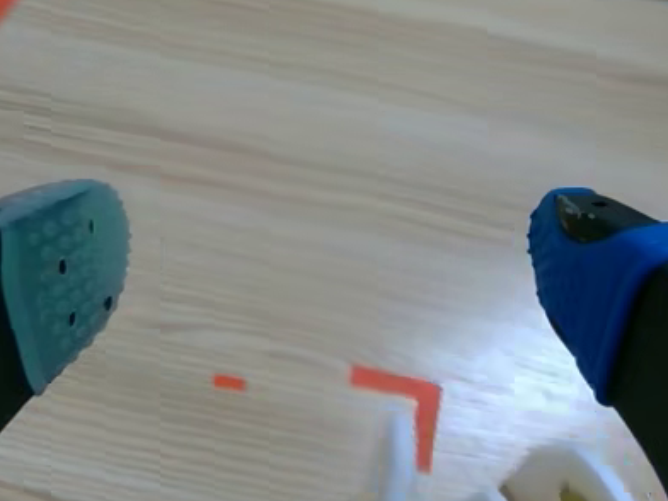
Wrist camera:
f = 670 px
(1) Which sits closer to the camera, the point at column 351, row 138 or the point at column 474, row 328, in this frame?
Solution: The point at column 474, row 328
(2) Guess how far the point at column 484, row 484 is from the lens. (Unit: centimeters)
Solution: 29.6 cm
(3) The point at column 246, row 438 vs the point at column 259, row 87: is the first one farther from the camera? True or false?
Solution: False
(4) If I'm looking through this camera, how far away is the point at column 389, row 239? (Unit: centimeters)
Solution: 35.2 cm
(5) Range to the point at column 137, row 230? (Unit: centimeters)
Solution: 35.0 cm
